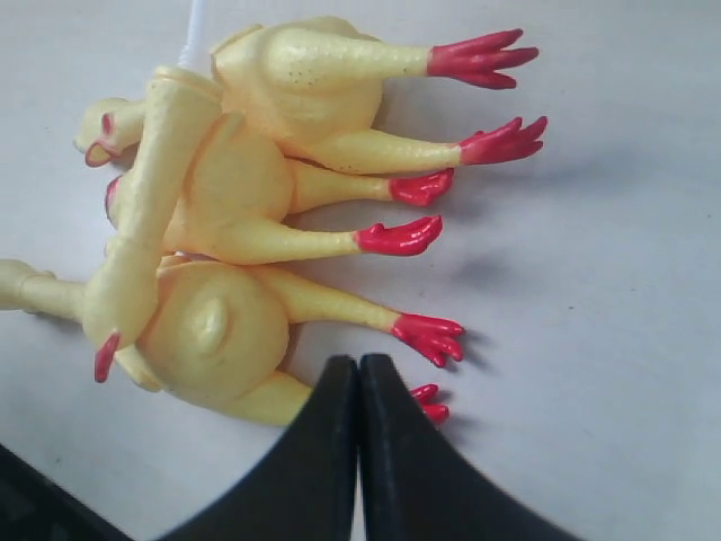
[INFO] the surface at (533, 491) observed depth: 26.9 centimeters
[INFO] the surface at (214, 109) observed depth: 29.1 centimeters
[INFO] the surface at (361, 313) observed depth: 30.8 centimeters
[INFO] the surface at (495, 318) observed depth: 30.0 centimeters
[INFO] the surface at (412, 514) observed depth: 6.3 centimeters
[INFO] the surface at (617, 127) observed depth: 30.4 centimeters
